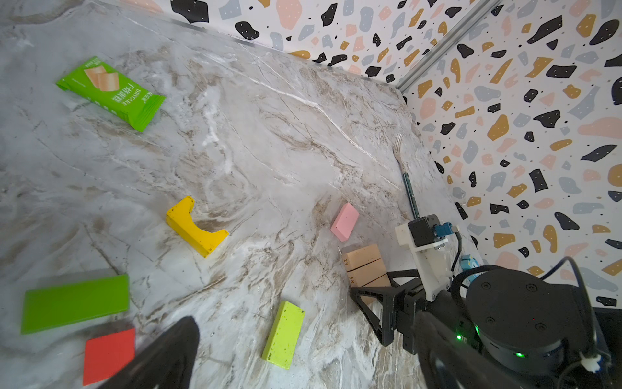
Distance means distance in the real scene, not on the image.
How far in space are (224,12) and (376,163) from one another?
0.401 m

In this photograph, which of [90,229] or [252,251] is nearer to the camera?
[90,229]

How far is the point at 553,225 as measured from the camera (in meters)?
0.555

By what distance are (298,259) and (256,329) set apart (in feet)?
0.316

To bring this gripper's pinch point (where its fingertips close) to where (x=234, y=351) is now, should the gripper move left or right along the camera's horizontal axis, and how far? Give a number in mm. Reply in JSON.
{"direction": "left", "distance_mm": 77}

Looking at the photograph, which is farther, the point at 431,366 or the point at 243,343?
the point at 243,343

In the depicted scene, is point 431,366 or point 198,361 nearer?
point 431,366

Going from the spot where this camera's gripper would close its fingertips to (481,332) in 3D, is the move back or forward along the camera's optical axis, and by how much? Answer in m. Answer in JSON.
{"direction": "forward", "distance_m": 0.076}

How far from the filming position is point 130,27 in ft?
0.989

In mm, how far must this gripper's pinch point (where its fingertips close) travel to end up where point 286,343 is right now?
185

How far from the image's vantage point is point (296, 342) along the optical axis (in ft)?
0.841

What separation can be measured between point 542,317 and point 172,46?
19.72 inches

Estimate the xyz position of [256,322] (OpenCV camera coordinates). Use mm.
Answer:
(-59, 128, 254)

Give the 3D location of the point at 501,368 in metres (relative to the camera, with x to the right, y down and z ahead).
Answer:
(0.155, 0.123, 0.175)

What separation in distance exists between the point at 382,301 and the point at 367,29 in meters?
0.572

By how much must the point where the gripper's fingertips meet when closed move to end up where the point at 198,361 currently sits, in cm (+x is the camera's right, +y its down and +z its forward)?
(-10.6, 9.3, 12.0)

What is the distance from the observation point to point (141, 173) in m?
0.246

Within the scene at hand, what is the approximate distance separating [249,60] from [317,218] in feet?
0.982

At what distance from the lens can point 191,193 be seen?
0.874 feet

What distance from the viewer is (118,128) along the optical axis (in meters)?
0.249

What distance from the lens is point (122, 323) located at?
19.6cm

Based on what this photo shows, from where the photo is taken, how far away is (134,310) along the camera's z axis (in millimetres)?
203

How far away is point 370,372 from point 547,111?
700 millimetres

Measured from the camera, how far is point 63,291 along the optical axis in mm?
174

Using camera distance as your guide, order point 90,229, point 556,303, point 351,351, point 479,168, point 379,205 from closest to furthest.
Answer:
point 556,303
point 90,229
point 351,351
point 379,205
point 479,168

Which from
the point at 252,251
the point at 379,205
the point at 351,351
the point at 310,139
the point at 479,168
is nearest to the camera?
the point at 252,251

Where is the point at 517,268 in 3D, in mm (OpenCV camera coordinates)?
(596, 169, 619)
